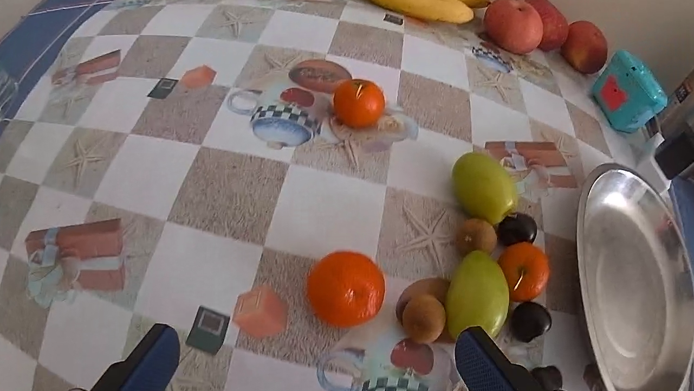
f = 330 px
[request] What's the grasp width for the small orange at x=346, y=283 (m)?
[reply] 0.039
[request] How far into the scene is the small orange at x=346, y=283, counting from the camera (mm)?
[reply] 157
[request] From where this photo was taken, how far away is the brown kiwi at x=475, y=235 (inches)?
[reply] 7.3
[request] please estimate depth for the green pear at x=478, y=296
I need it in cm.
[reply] 15.8
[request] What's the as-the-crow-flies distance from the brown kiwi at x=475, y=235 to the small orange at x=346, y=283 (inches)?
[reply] 3.5
